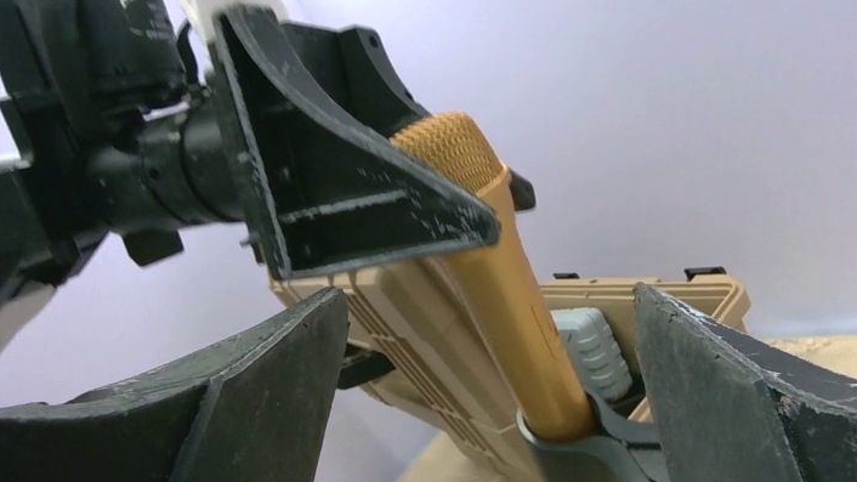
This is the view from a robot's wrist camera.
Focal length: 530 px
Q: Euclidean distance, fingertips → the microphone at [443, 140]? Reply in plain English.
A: My estimate: 80mm.
